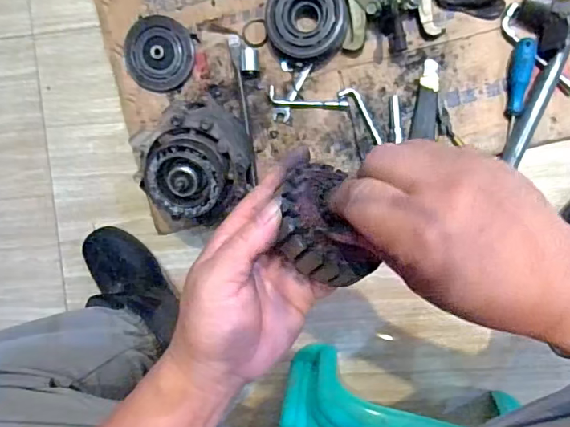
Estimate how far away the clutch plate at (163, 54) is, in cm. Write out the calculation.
Opposite edges: (159, 15), (159, 93)
Actual span ≈ 11.7 cm
Span in the image = 93 - 15 = 78 px
Focal length ≈ 480 px
Distance from the camera = focal length × actual span / span in the image = 480 × 11.7 / 78 = 72.0 cm
